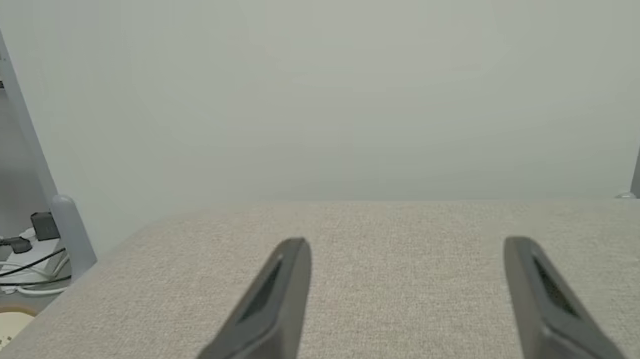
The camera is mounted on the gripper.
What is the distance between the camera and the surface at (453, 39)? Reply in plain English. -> 688 mm or so.
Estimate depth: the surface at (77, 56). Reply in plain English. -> Depth: 816 mm.
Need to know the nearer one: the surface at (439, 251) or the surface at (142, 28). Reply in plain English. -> The surface at (439, 251) is nearer.
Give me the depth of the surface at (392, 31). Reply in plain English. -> Maybe 703 mm.
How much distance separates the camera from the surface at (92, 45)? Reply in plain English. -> Close to 804 mm.
